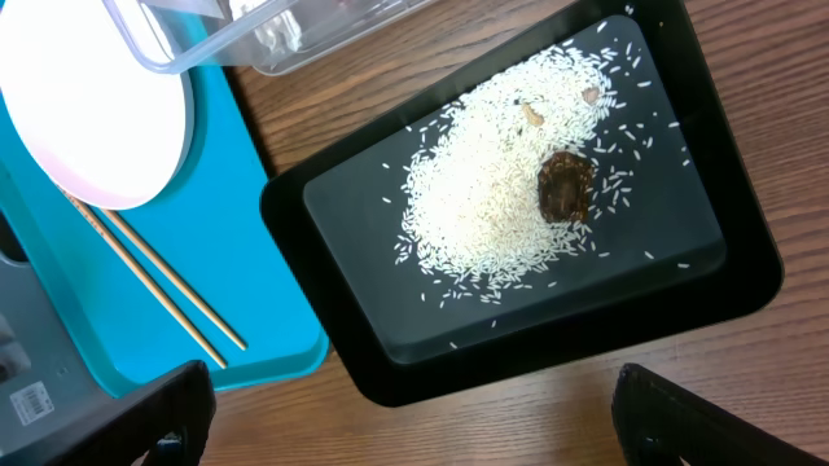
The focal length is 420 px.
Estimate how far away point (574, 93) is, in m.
0.248
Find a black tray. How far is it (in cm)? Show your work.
Position in the image: (626, 299)
Endpoints: (305, 292), (728, 132)
Size in the image = sqrt((728 - 305)**2 + (292 - 132)**2) = 452 px
Physical size ~ 27.0 cm
Distance = focal length * physical size / size in the image = 420 * 27.0 / 452 = 25.1 cm
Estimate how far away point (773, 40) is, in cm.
21.8
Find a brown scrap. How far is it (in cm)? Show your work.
Position in the image: (565, 175)
Endpoints: (566, 152), (566, 221)
Size in the image = 221 - 152 = 69 px
Physical size ~ 4.4 cm
Distance = focal length * physical size / size in the image = 420 * 4.4 / 69 = 26.8 cm
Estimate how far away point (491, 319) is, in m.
0.307
